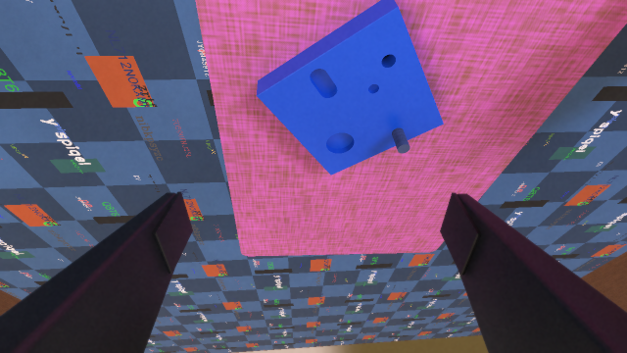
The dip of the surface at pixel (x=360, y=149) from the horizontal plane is 0 deg.
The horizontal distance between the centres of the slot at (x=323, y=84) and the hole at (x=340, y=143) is 5 cm.
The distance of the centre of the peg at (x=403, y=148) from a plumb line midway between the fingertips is 10 cm.
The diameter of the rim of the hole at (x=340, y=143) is 2 cm.
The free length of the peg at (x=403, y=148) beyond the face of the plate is 2 cm.
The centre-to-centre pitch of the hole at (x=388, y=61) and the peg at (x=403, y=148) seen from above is 6 cm.
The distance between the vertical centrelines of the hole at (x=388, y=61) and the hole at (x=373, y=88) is 2 cm.
